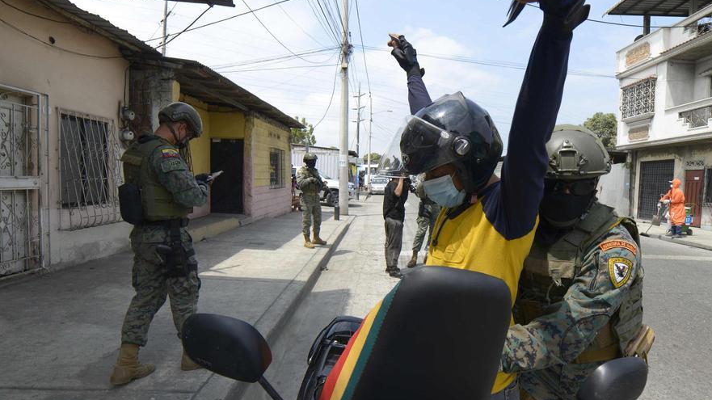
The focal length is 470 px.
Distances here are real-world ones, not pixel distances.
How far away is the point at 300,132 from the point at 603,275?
1814 inches

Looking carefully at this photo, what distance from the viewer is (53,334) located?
154 inches

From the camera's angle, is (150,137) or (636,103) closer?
(150,137)

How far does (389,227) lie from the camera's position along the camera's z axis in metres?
6.70

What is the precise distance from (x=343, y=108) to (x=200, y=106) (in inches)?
199

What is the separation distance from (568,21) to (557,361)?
96 cm

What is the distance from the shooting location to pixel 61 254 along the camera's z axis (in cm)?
624

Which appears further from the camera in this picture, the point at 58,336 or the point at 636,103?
the point at 636,103

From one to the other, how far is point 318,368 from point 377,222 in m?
12.5

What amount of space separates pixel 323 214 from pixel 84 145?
9873 millimetres

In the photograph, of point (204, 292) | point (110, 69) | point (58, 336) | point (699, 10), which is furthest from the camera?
point (699, 10)

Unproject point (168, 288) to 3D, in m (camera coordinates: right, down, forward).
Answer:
(-1.17, 0.56, 3.11)

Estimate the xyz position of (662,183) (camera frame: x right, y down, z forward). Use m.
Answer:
(11.56, -0.64, 16.51)

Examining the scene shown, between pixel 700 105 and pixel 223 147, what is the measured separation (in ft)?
47.3

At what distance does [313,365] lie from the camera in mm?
1787

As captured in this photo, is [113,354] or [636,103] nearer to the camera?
[113,354]

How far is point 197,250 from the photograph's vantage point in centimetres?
787

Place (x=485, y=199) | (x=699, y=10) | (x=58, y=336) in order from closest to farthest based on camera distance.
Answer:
(x=485, y=199), (x=58, y=336), (x=699, y=10)

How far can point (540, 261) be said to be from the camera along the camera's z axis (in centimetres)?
156

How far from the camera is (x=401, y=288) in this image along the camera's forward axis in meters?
0.82

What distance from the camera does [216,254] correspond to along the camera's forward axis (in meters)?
7.67

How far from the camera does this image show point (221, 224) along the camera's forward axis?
33.0 ft

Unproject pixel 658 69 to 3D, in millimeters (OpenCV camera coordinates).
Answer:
(11051, -4787, 15986)
